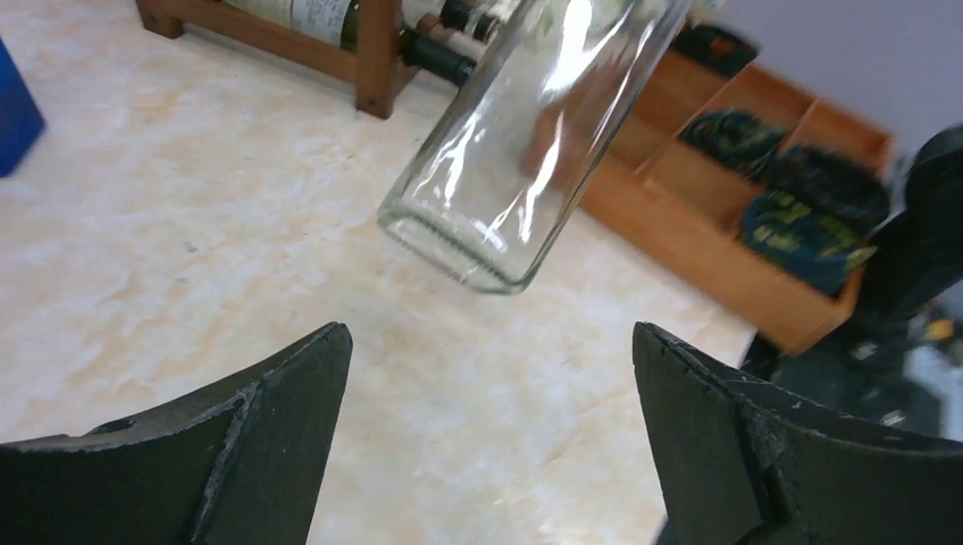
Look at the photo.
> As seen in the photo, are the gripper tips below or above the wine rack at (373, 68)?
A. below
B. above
A
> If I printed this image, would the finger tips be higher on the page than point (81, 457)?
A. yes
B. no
A
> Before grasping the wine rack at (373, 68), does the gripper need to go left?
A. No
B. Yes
B
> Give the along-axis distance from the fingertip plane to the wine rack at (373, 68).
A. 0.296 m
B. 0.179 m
A
